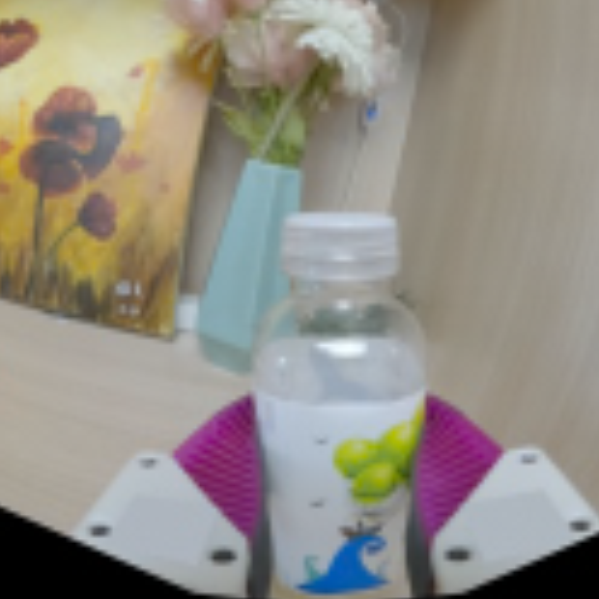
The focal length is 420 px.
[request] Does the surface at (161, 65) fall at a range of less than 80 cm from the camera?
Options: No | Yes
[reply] Yes
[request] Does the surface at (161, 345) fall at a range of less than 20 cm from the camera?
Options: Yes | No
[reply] No
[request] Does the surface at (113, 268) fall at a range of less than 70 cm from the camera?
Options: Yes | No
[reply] Yes
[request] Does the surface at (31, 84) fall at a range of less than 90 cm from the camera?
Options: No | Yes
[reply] Yes
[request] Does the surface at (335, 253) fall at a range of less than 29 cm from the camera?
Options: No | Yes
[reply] Yes
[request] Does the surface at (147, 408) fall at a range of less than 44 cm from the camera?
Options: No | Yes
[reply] Yes
